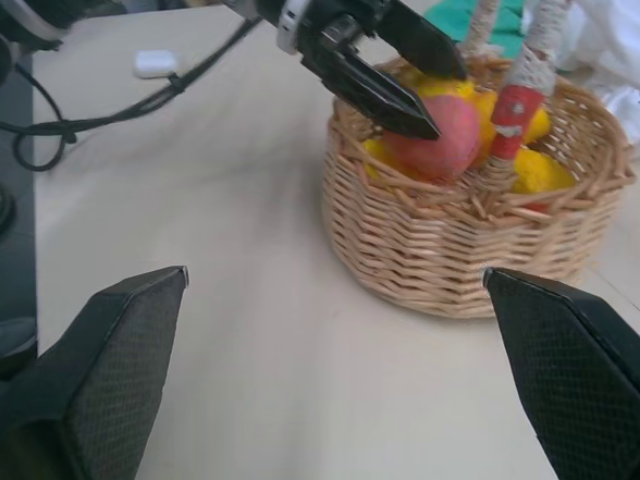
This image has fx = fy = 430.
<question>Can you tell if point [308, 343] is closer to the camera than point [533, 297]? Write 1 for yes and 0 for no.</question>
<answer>0</answer>
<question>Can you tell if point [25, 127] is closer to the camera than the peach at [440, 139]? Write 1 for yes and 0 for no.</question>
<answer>0</answer>
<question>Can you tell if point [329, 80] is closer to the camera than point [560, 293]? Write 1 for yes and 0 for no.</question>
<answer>0</answer>
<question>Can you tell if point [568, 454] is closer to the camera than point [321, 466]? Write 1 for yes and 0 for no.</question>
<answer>1</answer>
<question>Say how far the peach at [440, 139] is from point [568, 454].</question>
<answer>roughly 21.3 cm</answer>
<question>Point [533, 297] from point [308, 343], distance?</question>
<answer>roughly 20.5 cm</answer>
